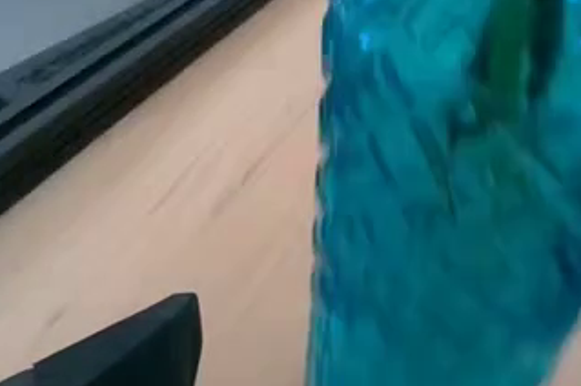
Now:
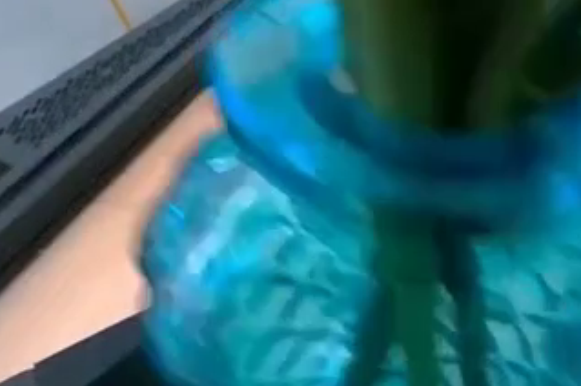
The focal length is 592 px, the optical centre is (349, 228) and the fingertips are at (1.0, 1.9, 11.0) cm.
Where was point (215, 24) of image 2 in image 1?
out of view
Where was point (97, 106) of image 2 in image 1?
[126, 36]
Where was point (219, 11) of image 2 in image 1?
out of view
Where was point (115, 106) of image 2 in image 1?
[145, 37]
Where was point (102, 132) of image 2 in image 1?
[132, 57]
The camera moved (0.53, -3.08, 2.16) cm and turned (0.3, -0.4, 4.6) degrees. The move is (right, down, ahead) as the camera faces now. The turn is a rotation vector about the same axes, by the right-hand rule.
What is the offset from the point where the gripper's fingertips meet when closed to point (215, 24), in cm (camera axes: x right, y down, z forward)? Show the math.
Same point in image 1: out of view, so can't triangulate
Estimated depth: about 29.7 cm
Right of the camera = (x - centre x) * depth / focal length = (215 - 349) * 29.7 / 592 = -6.7 cm
Down from the camera = (y - centre y) * depth / focal length = (24 - 228) * 29.7 / 592 = -10.2 cm
From the fingertips = (right, down, depth) - fingertips = (-6.7, -10.2, 29.7) - (1.0, 1.9, 11.0) = (-7.7, -12.1, 18.7) cm
Between the fingers? no
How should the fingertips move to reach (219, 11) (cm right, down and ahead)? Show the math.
Same point in image 1: out of view, so can't triangulate
Estimated depth: about 30.7 cm
Right of the camera = (x - centre x) * depth / focal length = (219 - 349) * 30.7 / 592 = -6.7 cm
Down from the camera = (y - centre y) * depth / focal length = (11 - 228) * 30.7 / 592 = -11.3 cm
From the fingertips = (right, down, depth) - fingertips = (-6.7, -11.3, 30.7) - (1.0, 1.9, 11.0) = (-7.7, -13.2, 19.7) cm
Between the fingers? no
